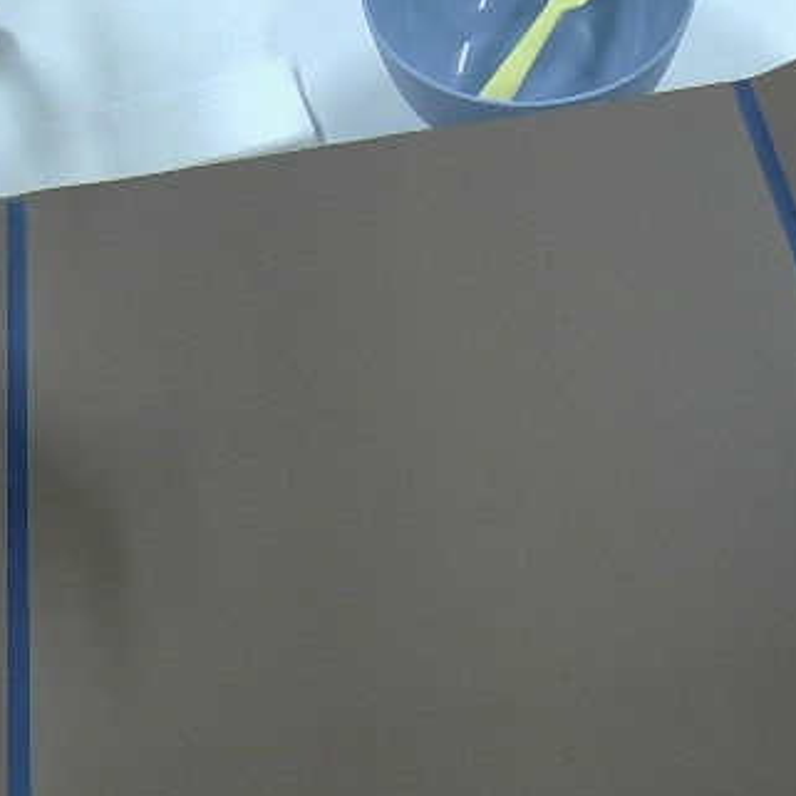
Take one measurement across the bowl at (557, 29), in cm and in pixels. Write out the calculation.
True size ≈ 18.2 cm
Opposite edges: (370, 29), (685, 29)
Apparent size = 685 − 370 = 315 px
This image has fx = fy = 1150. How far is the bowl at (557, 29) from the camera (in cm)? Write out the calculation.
Distance = focal length × true size ÷ apparent size = 1150 × 18.2 ÷ 315 = 66.4 cm
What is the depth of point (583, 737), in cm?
48.9
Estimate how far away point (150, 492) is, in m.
0.54
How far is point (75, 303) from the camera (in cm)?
58.8
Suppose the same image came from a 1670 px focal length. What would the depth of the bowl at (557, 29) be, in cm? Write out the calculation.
Distance = focal length × true size ÷ apparent size = 1670 × 18.2 ÷ 315 = 96.5 cm
